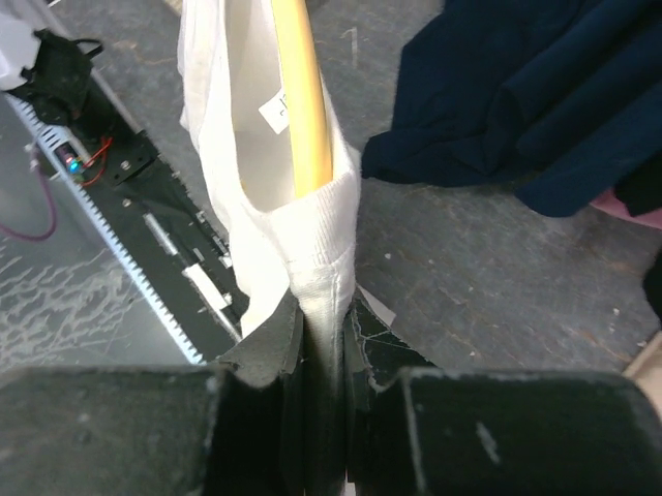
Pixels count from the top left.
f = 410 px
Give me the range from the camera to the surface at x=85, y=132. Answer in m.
0.529 meters
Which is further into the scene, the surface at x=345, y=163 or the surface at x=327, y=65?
The surface at x=327, y=65
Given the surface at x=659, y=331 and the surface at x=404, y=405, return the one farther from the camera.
The surface at x=659, y=331
